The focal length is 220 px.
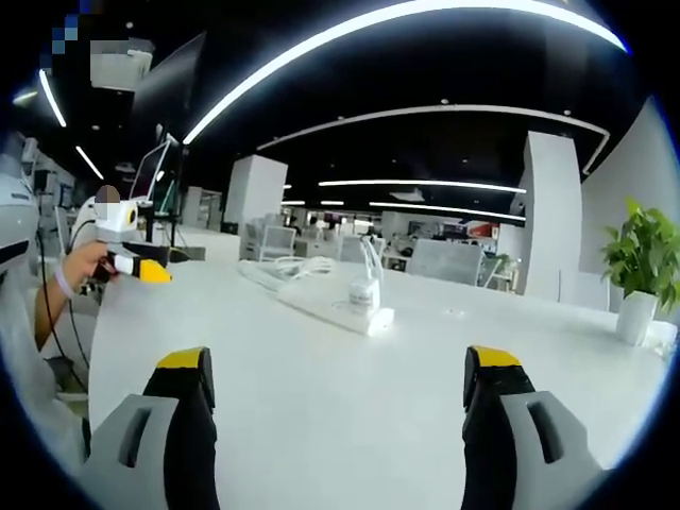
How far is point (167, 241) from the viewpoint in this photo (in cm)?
153.8

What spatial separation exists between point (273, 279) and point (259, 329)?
306mm

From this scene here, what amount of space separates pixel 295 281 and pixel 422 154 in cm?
380.9

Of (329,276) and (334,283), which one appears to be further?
(329,276)

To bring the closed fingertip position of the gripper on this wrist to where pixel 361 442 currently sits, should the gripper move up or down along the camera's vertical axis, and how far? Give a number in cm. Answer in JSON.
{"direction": "down", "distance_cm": 7.4}

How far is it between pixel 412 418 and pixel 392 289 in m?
0.548

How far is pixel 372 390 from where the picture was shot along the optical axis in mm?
180

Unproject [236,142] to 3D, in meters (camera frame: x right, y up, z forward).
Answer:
(-2.206, 2.403, 4.074)

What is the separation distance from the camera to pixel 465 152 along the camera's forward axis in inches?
118.27

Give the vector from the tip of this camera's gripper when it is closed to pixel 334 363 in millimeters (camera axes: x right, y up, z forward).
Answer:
(-16, -64, 96)

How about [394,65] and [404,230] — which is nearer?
[394,65]

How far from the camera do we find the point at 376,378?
0.662ft

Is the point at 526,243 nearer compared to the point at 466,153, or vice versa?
the point at 526,243

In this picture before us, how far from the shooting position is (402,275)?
1034 mm

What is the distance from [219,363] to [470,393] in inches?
8.12

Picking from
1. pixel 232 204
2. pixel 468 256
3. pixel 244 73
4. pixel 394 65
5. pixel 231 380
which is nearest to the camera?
pixel 231 380

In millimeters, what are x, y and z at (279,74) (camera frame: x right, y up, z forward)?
(-751, 2296, 2132)

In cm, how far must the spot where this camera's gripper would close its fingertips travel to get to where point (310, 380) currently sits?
9.3

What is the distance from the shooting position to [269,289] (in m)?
0.484

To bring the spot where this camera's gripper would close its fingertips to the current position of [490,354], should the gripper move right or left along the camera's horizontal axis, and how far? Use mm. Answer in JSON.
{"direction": "right", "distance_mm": 60}

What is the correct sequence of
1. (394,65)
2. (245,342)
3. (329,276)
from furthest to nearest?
(394,65)
(329,276)
(245,342)

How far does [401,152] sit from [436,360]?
4.057m

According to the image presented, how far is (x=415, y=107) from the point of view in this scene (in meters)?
2.257

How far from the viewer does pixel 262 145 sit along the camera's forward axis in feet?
13.105

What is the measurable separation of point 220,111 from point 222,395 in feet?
12.343

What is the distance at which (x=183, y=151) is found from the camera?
1.324m

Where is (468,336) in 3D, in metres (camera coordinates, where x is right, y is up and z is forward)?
(0.227, -0.144, 0.331)
